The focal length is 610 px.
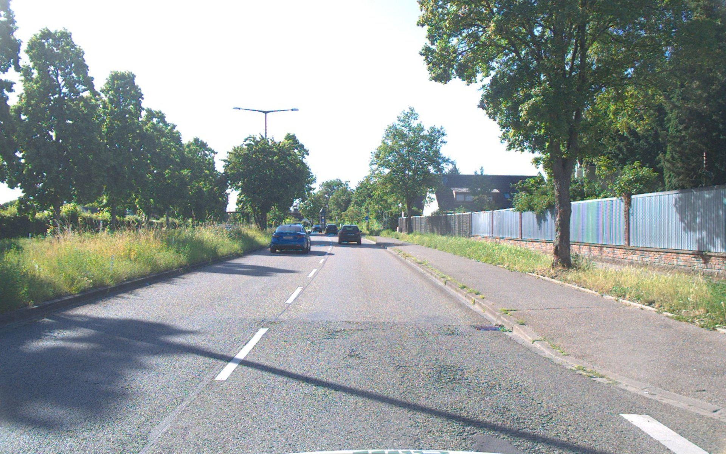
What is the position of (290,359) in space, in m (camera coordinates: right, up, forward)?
(-0.91, -1.49, 7.02)

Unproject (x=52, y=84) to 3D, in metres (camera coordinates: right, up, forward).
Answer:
(-22.57, 9.43, 43.51)

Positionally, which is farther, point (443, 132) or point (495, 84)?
point (443, 132)

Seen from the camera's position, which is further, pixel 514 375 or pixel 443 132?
pixel 443 132

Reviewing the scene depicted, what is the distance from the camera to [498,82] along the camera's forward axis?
54.7 ft

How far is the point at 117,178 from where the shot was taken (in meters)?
55.0

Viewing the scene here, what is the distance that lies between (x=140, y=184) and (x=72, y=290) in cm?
5271

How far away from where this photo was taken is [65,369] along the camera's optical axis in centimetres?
647

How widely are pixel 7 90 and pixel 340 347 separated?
1350 inches

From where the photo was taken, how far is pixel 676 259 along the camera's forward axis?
1716 centimetres

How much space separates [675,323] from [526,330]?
83.1 inches

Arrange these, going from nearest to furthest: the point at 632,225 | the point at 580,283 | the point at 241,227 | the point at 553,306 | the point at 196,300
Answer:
the point at 553,306 < the point at 196,300 < the point at 580,283 < the point at 632,225 < the point at 241,227

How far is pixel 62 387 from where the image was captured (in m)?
5.79

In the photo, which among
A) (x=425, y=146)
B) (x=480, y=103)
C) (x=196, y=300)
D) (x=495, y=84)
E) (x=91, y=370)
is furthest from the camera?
(x=425, y=146)

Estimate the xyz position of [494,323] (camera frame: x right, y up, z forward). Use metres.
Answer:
(2.12, -1.60, 10.27)

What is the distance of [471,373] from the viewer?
262 inches

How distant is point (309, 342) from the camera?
805cm

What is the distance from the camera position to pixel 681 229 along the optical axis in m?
16.9

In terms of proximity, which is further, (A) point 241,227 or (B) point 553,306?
(A) point 241,227

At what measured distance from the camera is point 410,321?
10137 millimetres

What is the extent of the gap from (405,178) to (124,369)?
166 ft

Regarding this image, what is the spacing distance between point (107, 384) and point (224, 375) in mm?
1097

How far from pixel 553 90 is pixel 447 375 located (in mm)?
9449
